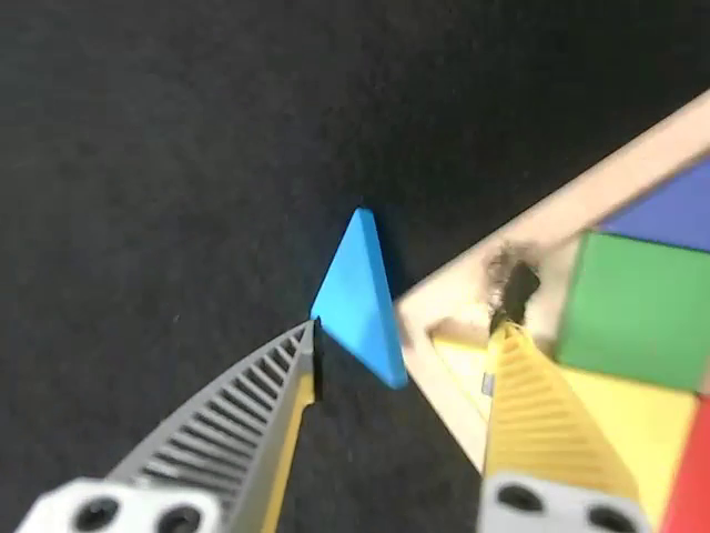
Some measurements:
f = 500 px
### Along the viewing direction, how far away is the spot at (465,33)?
~126 mm

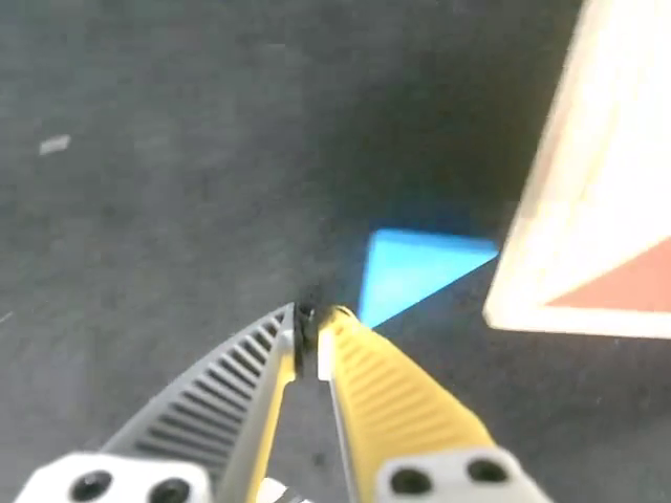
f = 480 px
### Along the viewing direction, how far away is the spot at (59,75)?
~113 mm

